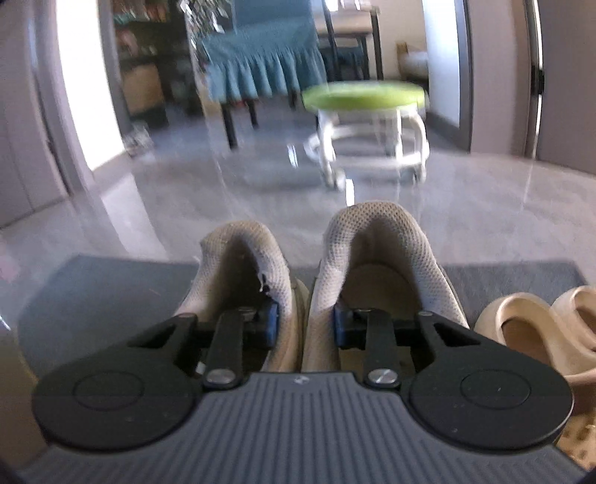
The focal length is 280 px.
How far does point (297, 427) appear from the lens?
0.138ft

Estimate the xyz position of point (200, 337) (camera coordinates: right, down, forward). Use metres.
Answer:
(-0.034, 0.032, 0.083)

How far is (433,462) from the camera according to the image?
31 mm

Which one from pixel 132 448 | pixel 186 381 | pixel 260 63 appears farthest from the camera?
pixel 260 63

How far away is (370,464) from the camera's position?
1.30 inches

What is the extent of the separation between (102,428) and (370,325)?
0.081m

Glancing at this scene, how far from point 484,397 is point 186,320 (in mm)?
89

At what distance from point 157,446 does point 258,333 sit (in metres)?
0.055

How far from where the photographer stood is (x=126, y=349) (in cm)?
6.1

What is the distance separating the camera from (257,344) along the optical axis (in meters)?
0.089

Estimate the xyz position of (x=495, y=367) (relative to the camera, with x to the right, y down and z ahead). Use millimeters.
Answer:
(48, 31, 51)

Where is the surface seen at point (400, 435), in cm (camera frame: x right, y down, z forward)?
(1.7, 3.4, 3.8)

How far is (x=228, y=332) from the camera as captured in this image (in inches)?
3.10

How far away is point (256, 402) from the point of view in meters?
0.048

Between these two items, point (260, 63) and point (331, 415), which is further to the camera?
point (260, 63)

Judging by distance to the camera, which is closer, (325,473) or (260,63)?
(325,473)

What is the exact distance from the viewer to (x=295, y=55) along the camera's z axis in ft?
2.523

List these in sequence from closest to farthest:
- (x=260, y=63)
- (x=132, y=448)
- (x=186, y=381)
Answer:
(x=132, y=448), (x=186, y=381), (x=260, y=63)

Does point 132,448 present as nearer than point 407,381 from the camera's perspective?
Yes

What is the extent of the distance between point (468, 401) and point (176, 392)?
6.2cm

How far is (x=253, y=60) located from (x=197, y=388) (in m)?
0.964

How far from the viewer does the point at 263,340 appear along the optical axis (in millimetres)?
89
